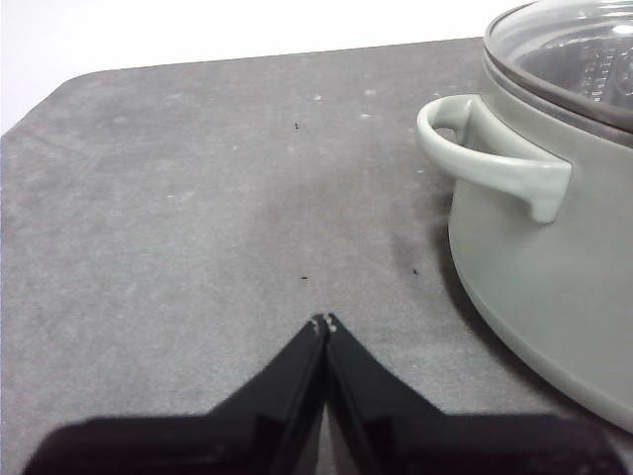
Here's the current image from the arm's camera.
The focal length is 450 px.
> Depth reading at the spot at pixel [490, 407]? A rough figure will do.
~217mm
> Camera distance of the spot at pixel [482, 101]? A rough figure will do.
~206mm
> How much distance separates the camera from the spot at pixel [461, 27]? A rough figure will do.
~709mm
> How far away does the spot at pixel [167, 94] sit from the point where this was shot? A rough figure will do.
~599mm
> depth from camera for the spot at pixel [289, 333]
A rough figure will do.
~261mm
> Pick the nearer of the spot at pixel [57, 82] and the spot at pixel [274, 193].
The spot at pixel [274, 193]
